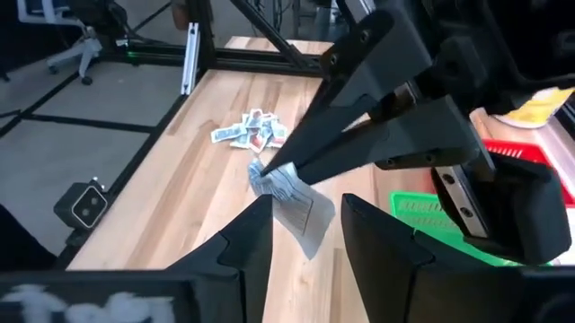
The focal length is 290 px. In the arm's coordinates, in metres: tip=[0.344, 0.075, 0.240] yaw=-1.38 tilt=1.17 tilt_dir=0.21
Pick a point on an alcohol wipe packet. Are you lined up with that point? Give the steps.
Alcohol wipe packet: at (292, 199)
Where the gripper would land if lowered straight down: (314, 209)
Offset right in the image ≈ -0.009 m
Offset up in the image ≈ 0.003 m
Image right, in the arm's axes = (cos(yaw), sin(yaw)) = (cos(-1.38), sin(-1.38)) = (0.190, -0.982)
Image up, in the arm's axes = (-sin(yaw), cos(yaw)) = (0.982, 0.190)
Move = offset right × image right + offset up × image up = -0.009 × (0.190, -0.982) + 0.003 × (0.982, 0.190) = (0.001, 0.009) m
Goal = tip + move = (0.344, 0.075) + (0.001, 0.009) = (0.345, 0.084) m
Distance to move = √(0.001² + 0.009²) = 0.009 m
Lined up (within 0.02 m)? 0.009 < 0.02, so yes
